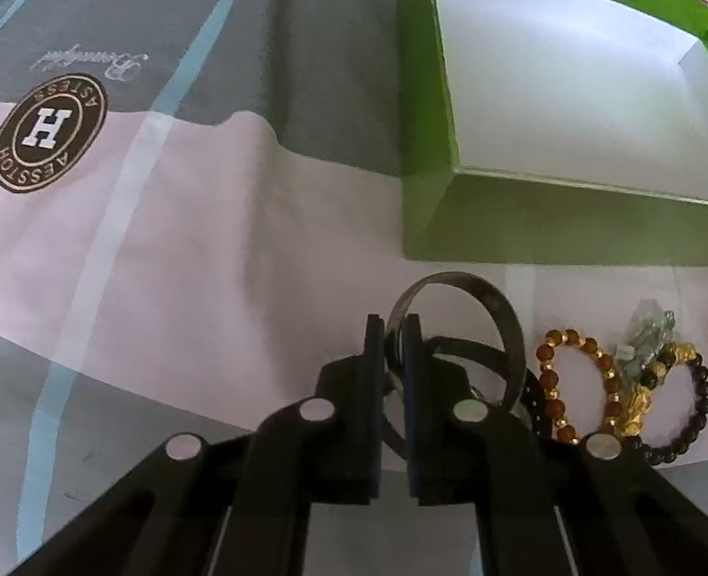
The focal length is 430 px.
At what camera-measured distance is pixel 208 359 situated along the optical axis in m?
0.161

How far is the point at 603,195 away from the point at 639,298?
0.324 ft

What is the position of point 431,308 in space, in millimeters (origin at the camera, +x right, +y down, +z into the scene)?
(32, 9, 177)

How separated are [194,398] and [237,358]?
0.025m

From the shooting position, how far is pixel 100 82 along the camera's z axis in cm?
19.3

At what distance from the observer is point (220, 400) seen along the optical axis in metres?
0.156

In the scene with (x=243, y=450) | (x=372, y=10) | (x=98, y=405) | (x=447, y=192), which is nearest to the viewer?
(x=243, y=450)

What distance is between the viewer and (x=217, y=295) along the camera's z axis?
0.166 m

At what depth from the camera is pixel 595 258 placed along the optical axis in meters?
0.180

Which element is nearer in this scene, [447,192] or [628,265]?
[447,192]

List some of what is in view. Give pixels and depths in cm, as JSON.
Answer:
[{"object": "green cardboard box", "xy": [531, 228], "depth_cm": 15.1}]

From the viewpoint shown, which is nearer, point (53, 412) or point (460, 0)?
point (53, 412)

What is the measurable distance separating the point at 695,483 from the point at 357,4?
35.1 centimetres

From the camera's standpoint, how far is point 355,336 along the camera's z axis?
0.559ft

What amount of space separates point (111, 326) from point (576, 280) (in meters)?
0.211

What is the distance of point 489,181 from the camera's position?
12.0cm

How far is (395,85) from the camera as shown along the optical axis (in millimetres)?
212

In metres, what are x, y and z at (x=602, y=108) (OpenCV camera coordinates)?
(0.160, -0.111, 0.226)
